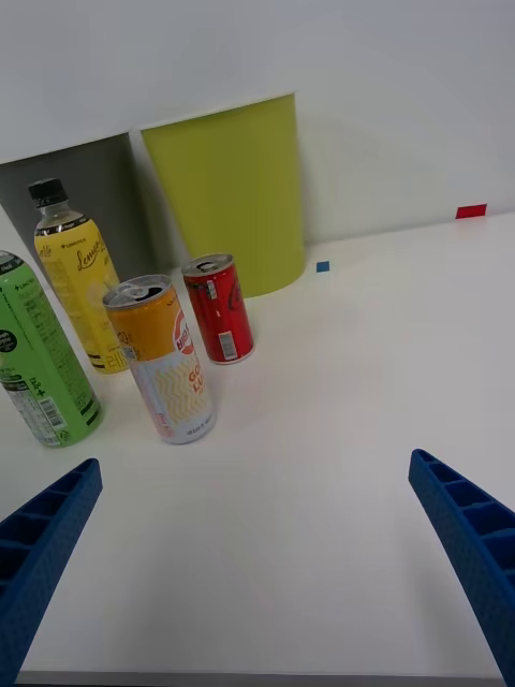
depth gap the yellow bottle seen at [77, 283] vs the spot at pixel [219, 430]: 2.3 in.
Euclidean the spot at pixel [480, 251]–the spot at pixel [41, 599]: 23.6 in.
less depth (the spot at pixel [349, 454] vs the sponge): Can't see any sponge.
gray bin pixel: [79, 190]
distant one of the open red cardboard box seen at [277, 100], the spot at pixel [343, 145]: Not in the image.
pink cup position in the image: Not in the image.
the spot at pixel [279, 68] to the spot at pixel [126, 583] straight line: 24.7 in.
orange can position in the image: [167, 357]
